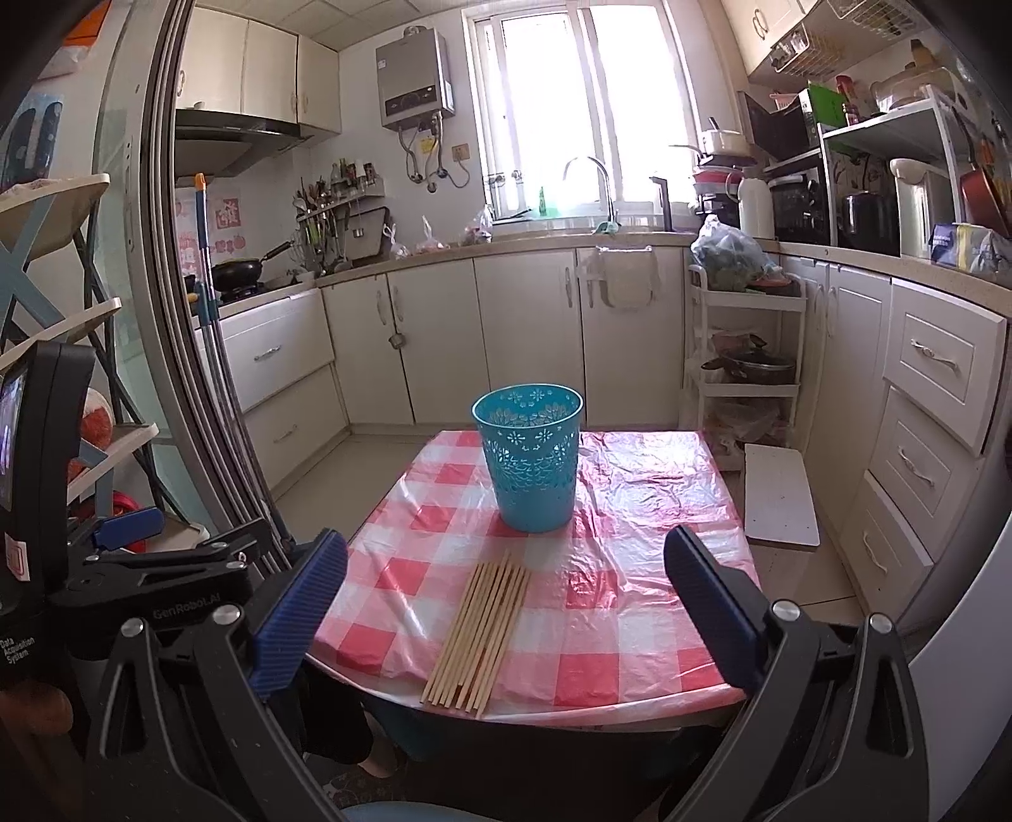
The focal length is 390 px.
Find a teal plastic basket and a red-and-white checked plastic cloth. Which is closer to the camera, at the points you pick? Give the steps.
Teal plastic basket: at (511, 415), depth ≈ 52.7 cm
Red-and-white checked plastic cloth: at (606, 646), depth ≈ 31.1 cm
Depths: 31.1 < 52.7
Closer to the camera: red-and-white checked plastic cloth
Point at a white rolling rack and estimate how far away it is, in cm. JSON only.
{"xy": [701, 295], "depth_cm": 97.3}
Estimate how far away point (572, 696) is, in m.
0.267
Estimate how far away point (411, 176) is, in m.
1.667
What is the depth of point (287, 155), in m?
1.592
